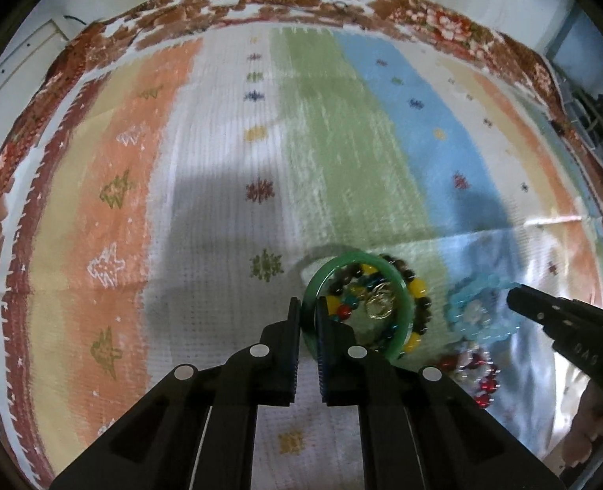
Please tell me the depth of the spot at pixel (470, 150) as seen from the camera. The z-distance from the camera to the spot at pixel (470, 150) is 21.7 centimetres.
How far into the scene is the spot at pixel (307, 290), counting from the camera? Looking through the camera, the spot at pixel (307, 290) is about 12.5 centimetres away.
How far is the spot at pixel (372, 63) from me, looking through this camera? The estimated depth of the spot at pixel (372, 63) from the camera is 26.9 centimetres.
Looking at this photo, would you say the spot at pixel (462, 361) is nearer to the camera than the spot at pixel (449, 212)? Yes.
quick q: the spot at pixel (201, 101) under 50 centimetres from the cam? Yes.
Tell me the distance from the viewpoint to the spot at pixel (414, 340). Along the camera's viewing axis, the spot at pixel (414, 340) is 14.2 centimetres out.
